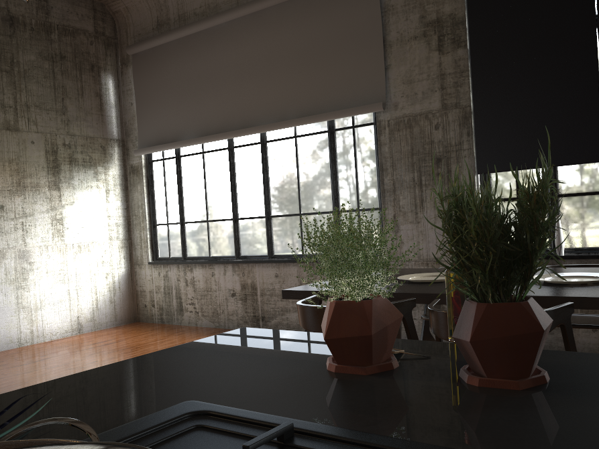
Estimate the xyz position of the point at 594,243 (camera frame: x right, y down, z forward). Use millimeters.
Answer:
(2888, 188, 5907)

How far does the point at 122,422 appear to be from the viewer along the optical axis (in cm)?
79

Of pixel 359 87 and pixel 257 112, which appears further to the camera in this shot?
pixel 257 112

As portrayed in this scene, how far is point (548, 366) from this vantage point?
0.95 meters

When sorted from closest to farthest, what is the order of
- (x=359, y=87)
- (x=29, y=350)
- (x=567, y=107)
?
(x=567, y=107)
(x=359, y=87)
(x=29, y=350)

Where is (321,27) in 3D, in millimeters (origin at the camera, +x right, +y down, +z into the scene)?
(274, -2453, 7450)

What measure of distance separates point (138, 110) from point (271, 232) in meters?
3.23

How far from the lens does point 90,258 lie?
918 cm

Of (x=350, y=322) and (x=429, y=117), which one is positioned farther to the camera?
(x=429, y=117)

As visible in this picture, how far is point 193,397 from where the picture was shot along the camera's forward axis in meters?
0.89

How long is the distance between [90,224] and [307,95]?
4.07 metres

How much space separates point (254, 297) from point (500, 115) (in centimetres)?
404

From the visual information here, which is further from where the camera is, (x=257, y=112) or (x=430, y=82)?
(x=257, y=112)

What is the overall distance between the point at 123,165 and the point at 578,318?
7.35 m

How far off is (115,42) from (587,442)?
33.7 feet

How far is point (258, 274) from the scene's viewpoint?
27.2 ft

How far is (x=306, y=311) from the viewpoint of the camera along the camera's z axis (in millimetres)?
3692

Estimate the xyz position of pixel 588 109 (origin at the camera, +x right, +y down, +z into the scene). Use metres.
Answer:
(2.78, -1.11, 5.82)

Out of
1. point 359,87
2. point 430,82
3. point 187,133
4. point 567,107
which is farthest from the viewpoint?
point 187,133

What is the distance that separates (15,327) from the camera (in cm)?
813

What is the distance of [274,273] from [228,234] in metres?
1.06

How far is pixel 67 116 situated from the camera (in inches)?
353

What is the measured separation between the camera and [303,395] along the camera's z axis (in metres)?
0.86
